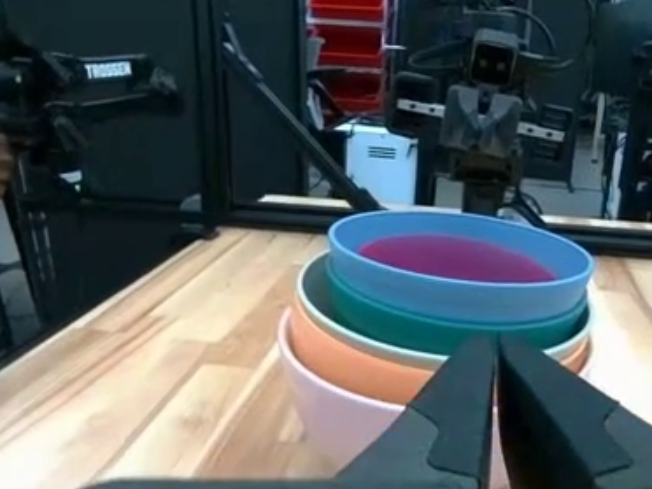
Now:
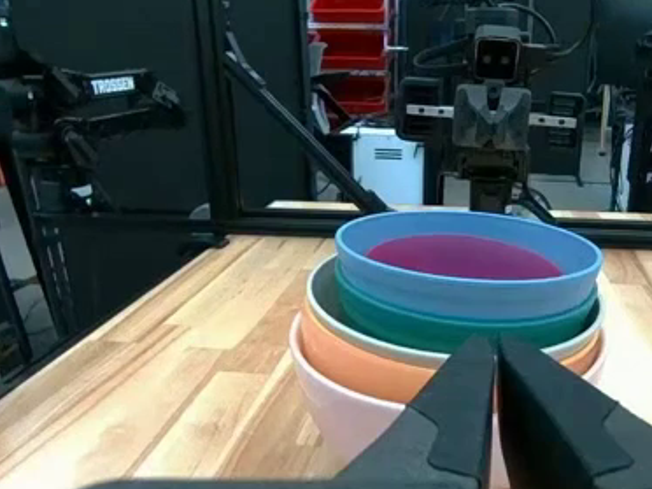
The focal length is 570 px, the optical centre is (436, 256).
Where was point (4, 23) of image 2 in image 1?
out of view
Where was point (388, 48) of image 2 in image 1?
[385, 46]
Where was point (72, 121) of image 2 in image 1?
[62, 106]
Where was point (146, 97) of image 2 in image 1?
[142, 82]
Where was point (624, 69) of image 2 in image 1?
[620, 77]
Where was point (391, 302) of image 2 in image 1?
[382, 300]
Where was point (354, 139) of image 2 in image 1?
[348, 136]
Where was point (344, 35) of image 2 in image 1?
[342, 32]
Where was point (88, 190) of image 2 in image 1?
[77, 176]
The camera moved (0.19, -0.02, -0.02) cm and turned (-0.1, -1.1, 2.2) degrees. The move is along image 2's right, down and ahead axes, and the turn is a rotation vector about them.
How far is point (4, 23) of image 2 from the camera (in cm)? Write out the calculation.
In image 1: out of view, so can't triangulate
Depth by eye ≈ 65.7 cm
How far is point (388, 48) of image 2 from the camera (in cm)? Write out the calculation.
In image 1: (385, 46)
Lens distortion: small
Corrected for the turn = (385, 46) rotated by (0.1, 1.1, -2.2) degrees = (388, 47)
Parallax in y = 47 − 48 = -1 px, too small to triangulate
Depth by eye ≈ 370.7 cm
